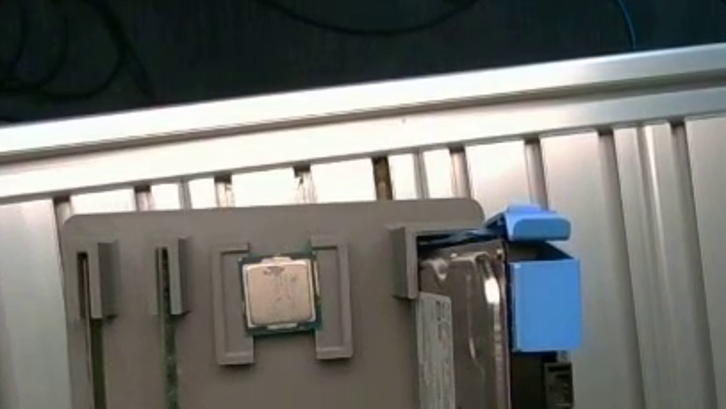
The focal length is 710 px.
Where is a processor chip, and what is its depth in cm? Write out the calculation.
Location: (280, 284)
Opposite edges: (277, 255), (283, 330)
Span in the image = √((283 - 277)² + (330 - 255)²) = 75 px
True span ≈ 3.6 cm
Depth = focal length · true span / span in the image = 710 · 3.6 / 75 = 34.1 cm
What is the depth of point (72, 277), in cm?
31.9
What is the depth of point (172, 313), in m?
0.321
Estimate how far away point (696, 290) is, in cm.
37.2
